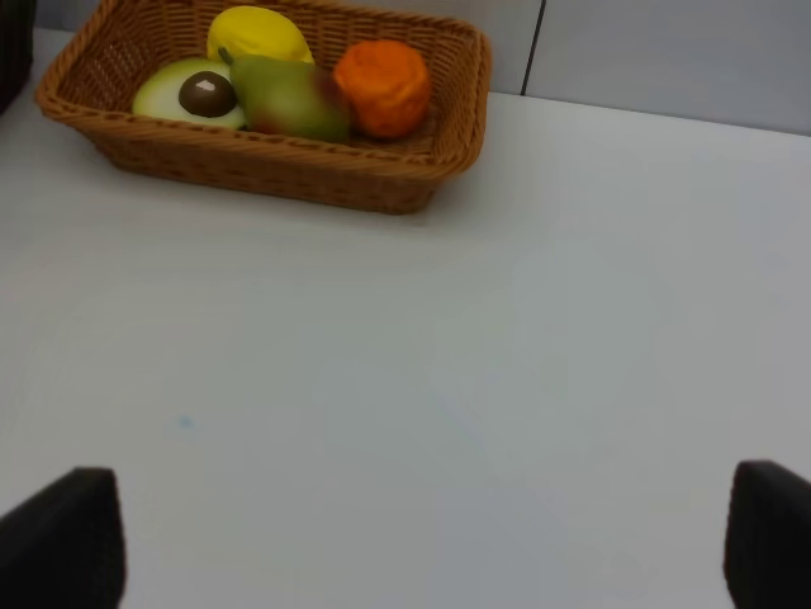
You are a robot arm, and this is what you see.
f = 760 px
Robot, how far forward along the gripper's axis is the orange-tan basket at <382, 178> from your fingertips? 0.387 meters forward.
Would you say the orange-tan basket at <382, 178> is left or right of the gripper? Looks like left.
